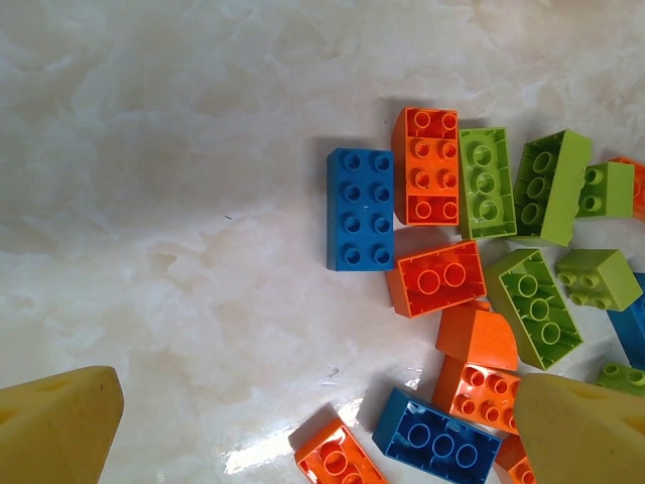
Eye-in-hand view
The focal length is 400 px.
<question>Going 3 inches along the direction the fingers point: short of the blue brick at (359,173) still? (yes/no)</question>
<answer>Yes.</answer>
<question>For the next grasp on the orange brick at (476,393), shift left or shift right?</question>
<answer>The answer is right.</answer>
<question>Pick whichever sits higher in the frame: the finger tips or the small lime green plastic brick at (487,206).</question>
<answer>The small lime green plastic brick at (487,206) is higher in the frame.</answer>
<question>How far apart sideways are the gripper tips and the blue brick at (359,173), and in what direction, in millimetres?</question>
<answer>My estimate is 21 millimetres right.</answer>
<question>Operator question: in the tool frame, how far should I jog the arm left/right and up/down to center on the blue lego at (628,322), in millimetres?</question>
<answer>To line the gripper up with the blue lego at (628,322) in its own frame, it should move 198 millimetres right and 82 millimetres down.</answer>
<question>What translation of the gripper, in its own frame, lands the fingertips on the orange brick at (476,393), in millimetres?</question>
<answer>It's 88 millimetres right, 99 millimetres down and 93 millimetres forward in the gripper's frame.</answer>
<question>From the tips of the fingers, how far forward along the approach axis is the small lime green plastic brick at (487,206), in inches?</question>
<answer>That'd be 6.0 inches.</answer>
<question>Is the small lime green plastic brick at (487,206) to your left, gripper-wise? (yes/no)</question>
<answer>No.</answer>
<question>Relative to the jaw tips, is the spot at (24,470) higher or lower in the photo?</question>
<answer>In the photo, the spot at (24,470) appears lower than the jaw tips.</answer>
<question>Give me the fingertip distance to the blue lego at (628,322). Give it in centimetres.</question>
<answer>About 25.4 centimetres from the blue lego at (628,322).</answer>
